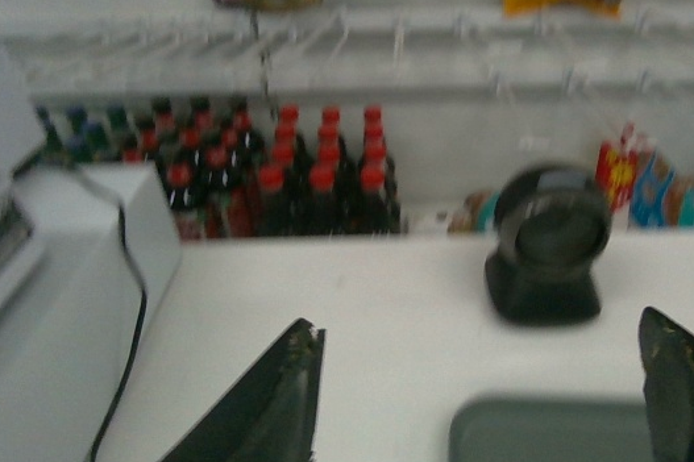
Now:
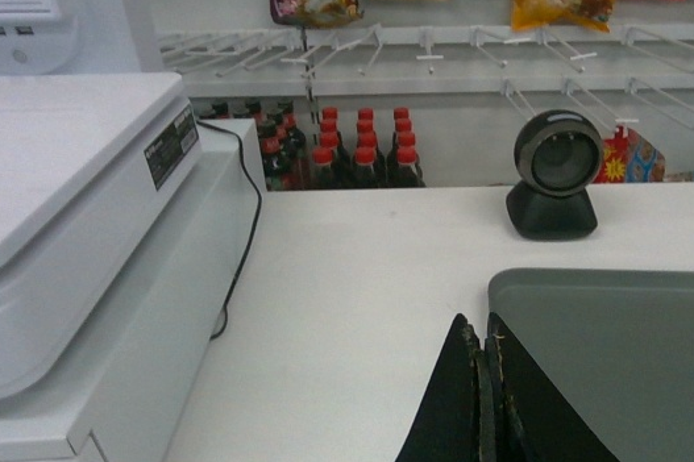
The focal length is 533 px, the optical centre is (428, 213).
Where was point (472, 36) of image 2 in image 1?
[455, 22]
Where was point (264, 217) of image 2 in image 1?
[176, 288]
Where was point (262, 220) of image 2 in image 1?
[173, 294]
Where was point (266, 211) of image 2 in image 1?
[181, 276]
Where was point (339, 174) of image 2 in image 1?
[295, 193]
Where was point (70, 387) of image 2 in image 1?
out of view
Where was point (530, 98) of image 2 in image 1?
[524, 96]
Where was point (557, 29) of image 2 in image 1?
[559, 13]
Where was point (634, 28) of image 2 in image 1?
[651, 12]
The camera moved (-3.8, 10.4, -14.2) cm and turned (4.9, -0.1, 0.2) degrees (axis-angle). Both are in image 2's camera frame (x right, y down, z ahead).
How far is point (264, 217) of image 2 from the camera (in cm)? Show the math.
Same point in image 1: (176, 288)
Lens distortion: small
With the camera's turn undone = (176, 288) rotated by (-4.9, 0.1, -0.2) degrees = (173, 336)
Parallax in y = 336 - 217 = 119 px
Pixels from centre = 336 - 213 = 123 px
Depth = (focal length * move down - pixels from centre * move ahead) / parallax = (533 * 10.4 - 123 * (-14.2)) / 119 = (5543.2 - (-1746.6)) / 119 = 7289.8 / 119 = 61.3 cm
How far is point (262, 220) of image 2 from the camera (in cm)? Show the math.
Same point in image 1: (173, 294)
Lens distortion: small
With the camera's turn undone = (173, 294) rotated by (-4.9, 0.1, -0.2) degrees = (170, 342)
Parallax in y = 342 - 220 = 122 px
Pixels from centre = 342 - 213 = 129 px
Depth = (focal length * move down - pixels from centre * move ahead) / parallax = (533 * 10.4 - 129 * (-14.2)) / 122 = (5543.2 - (-1831.8)) / 122 = 7375 / 122 = 60.5 cm
